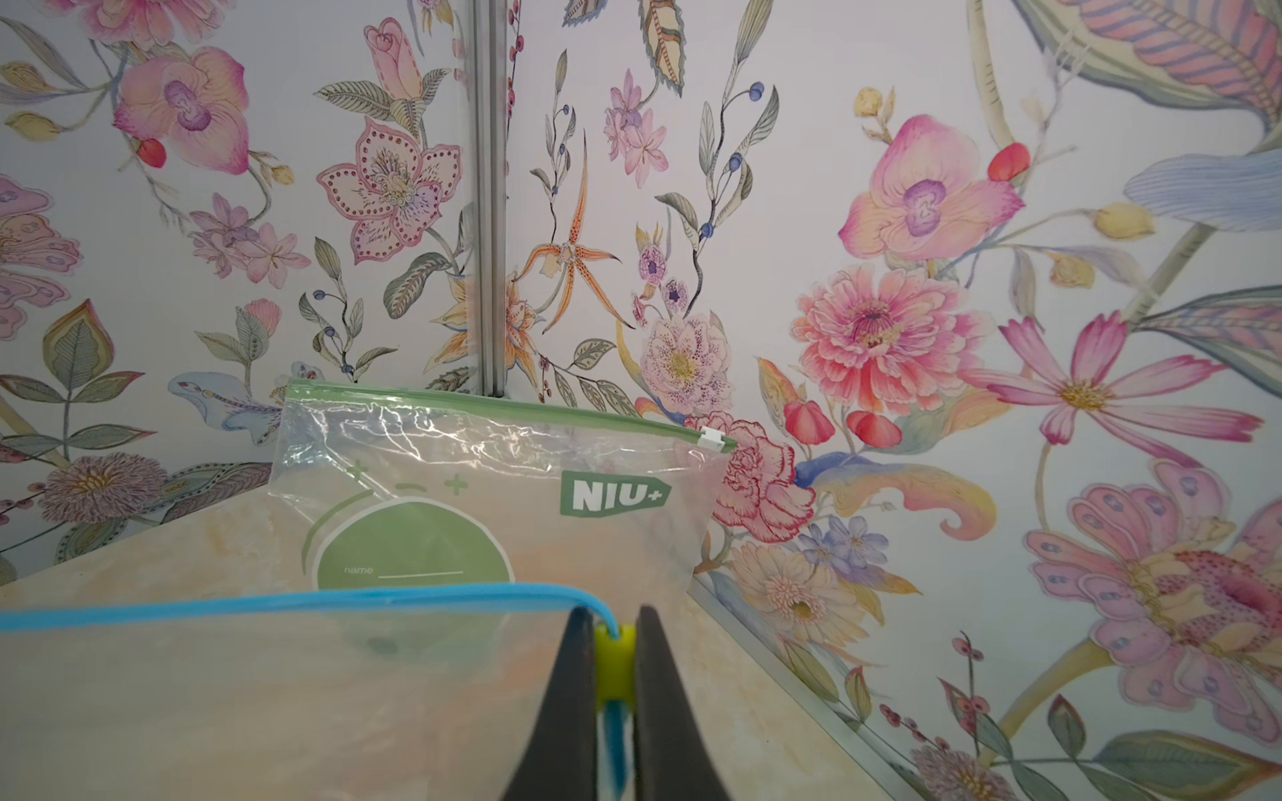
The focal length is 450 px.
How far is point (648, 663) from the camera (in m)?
0.076
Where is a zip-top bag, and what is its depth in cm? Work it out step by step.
Pixel: (438, 488)
Endpoints: (270, 480), (707, 521)
Apparent size = √((707 − 270)² + (521 − 480)²) = 439 px
True size ≈ 24.6 cm
Depth = focal length × true size / apparent size = 450 × 24.6 / 439 = 25.2 cm
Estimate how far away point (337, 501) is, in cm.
24.8
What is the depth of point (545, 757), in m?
0.060
